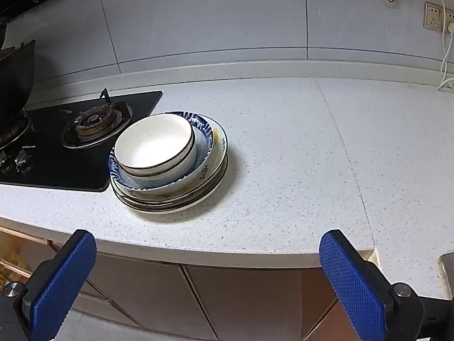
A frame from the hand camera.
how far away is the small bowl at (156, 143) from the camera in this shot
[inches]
roughly 14.0in
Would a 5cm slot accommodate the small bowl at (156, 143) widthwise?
no
